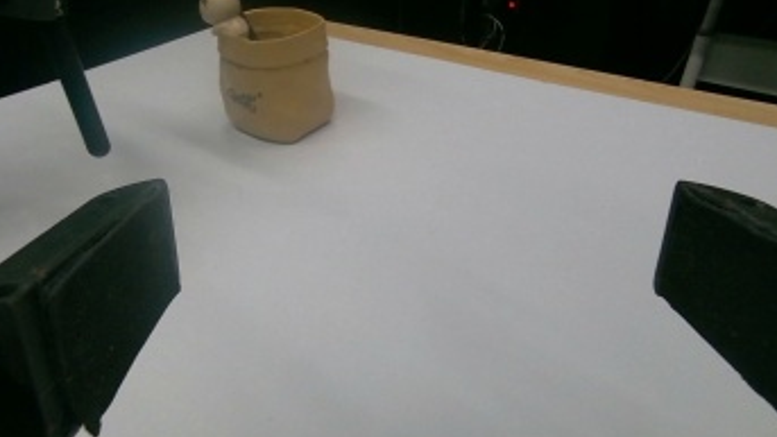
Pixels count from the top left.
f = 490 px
object width the pen holder - 74 mm
